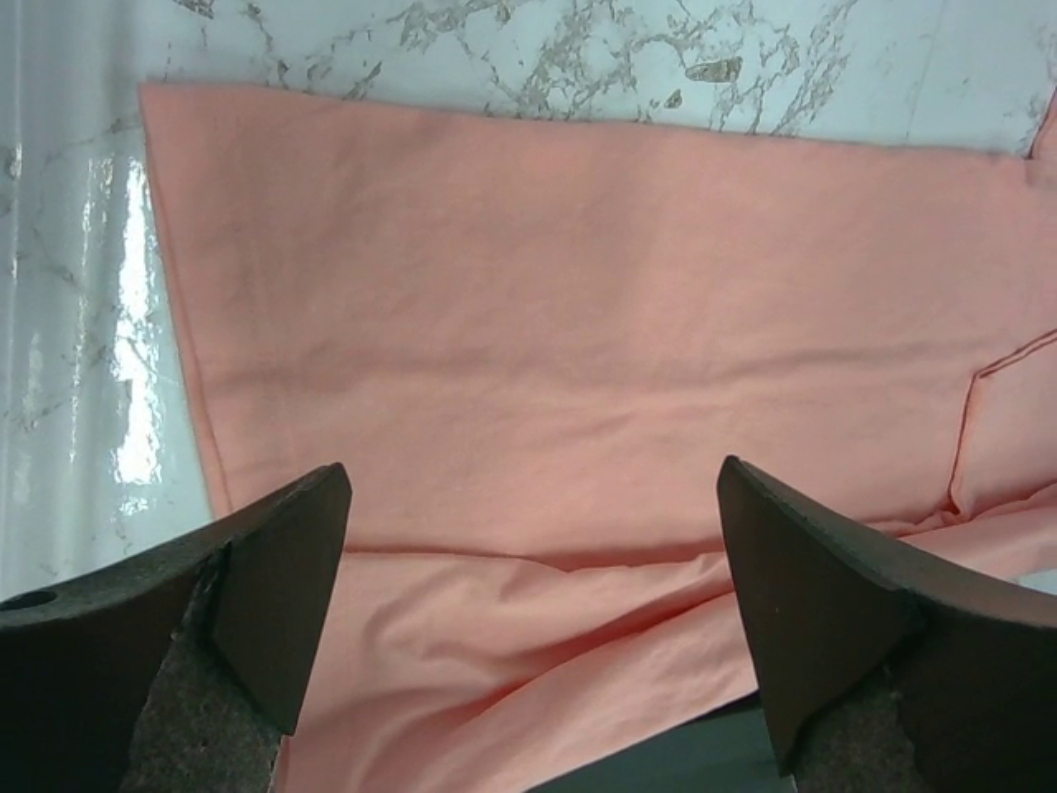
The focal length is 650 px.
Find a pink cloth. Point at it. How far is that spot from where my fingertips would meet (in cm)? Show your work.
Where the fingertips would meet: at (530, 480), depth: about 14.9 cm
Pink cloth: at (530, 322), depth: about 25.5 cm
Forward = object depth - fingertip depth = 25.5 - 14.9 = 10.6 cm
Right of the fingertips: about -0.1 cm
Down from the fingertips: about -4.8 cm
Straight-line distance = sqrt(forward^2 + right^2 + down^2) = sqrt(10.6^2 + (-0.1)^2 + (-4.8)^2) = 11.6 cm
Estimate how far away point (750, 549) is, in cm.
12.7
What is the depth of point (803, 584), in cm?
10.2
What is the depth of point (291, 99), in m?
0.20
